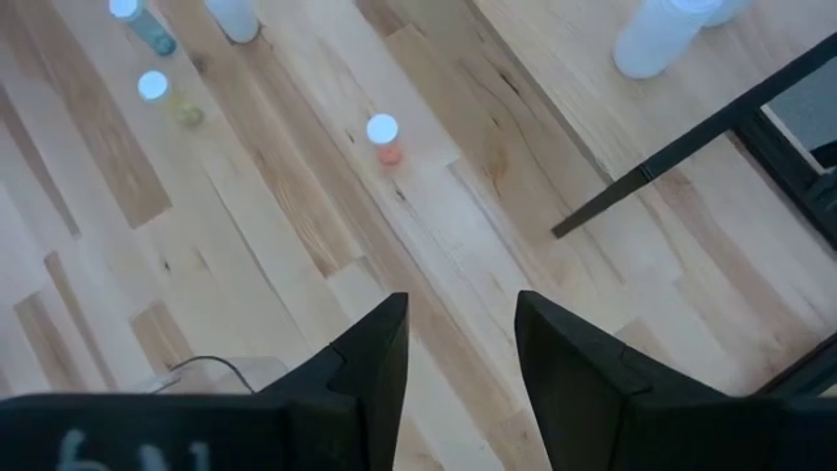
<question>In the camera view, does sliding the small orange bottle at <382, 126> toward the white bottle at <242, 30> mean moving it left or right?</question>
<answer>left</answer>
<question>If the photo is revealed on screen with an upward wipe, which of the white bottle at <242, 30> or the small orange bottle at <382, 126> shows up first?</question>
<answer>the small orange bottle</answer>
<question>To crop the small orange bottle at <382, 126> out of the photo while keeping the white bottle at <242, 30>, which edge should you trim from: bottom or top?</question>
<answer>bottom</answer>
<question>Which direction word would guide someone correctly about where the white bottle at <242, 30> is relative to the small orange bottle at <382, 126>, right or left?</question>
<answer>left</answer>
